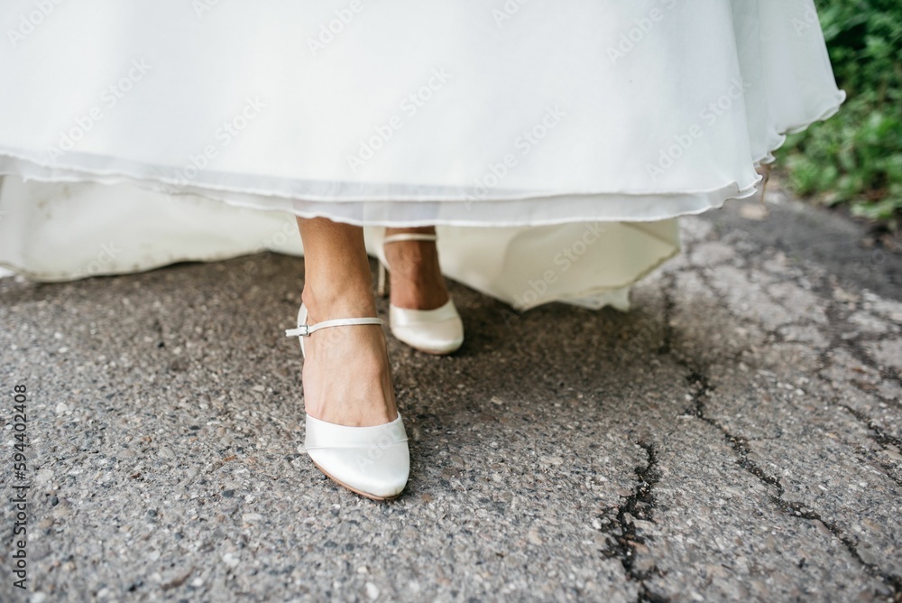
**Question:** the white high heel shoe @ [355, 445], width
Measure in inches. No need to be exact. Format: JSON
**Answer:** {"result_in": 3}

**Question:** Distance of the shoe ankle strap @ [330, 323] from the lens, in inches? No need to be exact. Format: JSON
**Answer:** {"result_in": 28}

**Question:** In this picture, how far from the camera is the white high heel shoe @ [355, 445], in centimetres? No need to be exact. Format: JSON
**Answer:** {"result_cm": 69}

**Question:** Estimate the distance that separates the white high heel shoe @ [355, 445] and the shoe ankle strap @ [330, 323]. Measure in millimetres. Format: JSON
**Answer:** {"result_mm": 102}

